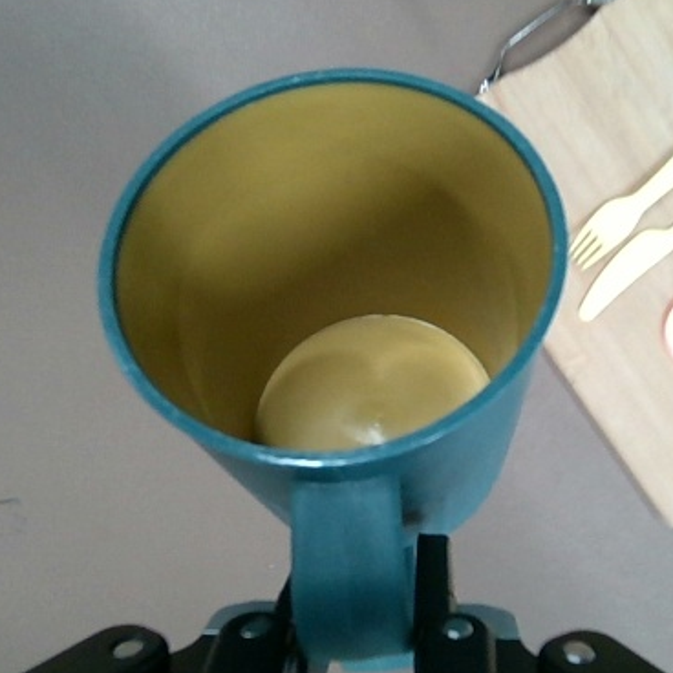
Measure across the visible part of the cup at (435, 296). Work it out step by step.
Physical span: about 7.2 cm
Edge pixels: (203, 447), (562, 214)
Apparent span = sqrt((562 - 203)^2 + (447 - 214)^2) = 428 px
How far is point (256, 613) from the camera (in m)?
0.123
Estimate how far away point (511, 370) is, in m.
0.117
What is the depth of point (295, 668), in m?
0.116
